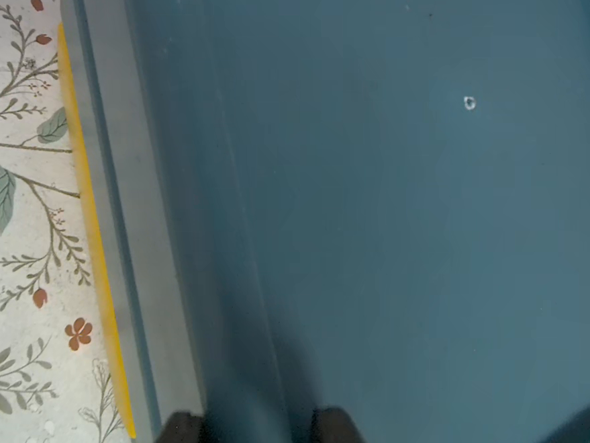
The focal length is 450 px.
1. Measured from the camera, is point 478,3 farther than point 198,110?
Yep
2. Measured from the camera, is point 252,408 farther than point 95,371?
Nope
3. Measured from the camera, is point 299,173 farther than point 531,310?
Nope
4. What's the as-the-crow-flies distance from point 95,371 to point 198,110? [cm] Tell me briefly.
Just about 24.1 cm.
